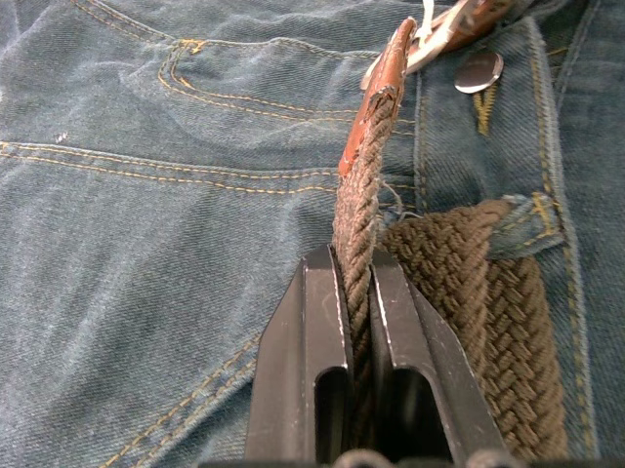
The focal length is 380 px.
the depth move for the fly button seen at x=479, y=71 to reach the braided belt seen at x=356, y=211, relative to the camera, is closer
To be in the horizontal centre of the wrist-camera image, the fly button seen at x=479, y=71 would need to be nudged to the left.
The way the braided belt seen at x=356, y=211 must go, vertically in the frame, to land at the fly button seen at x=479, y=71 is up.
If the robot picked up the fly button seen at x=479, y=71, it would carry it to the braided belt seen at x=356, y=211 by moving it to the left in the frame.
